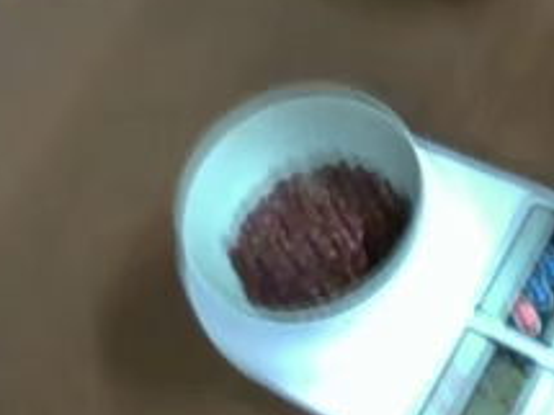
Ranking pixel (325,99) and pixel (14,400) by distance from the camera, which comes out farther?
pixel (14,400)
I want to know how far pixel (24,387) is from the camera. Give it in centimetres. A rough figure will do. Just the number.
50
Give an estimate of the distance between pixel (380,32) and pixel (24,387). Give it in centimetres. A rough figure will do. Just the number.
31
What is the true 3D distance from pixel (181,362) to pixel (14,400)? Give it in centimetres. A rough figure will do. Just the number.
11
